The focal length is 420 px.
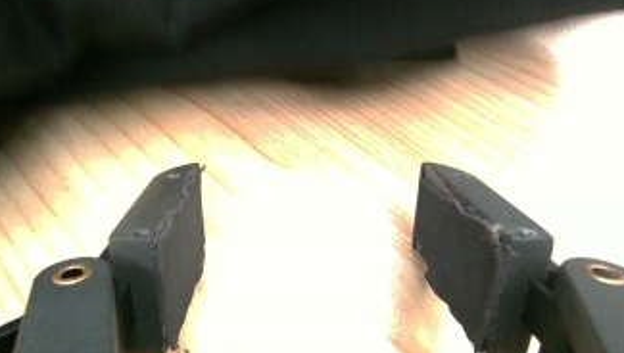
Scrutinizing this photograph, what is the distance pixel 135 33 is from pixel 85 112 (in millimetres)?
44

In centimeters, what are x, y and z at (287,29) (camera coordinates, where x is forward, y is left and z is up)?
(11.2, 0.7, 4.0)

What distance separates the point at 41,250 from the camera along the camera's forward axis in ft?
0.342

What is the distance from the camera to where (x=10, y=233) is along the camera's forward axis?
106 mm

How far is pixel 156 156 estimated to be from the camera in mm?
121

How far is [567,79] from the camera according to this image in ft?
0.484

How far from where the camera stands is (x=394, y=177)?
124 mm

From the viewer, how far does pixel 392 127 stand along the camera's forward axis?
0.435ft

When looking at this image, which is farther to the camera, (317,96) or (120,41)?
(317,96)

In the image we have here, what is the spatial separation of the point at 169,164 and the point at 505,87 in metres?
0.112

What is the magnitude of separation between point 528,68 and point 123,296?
0.146 m

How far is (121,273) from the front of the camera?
6.1 cm

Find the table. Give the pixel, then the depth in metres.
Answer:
(302, 229), 0.113 metres

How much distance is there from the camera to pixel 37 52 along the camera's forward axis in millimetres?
86

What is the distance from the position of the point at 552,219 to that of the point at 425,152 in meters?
0.038

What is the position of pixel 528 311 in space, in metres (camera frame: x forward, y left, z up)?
(0.067, -0.033, -0.021)

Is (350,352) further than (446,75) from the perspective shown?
No
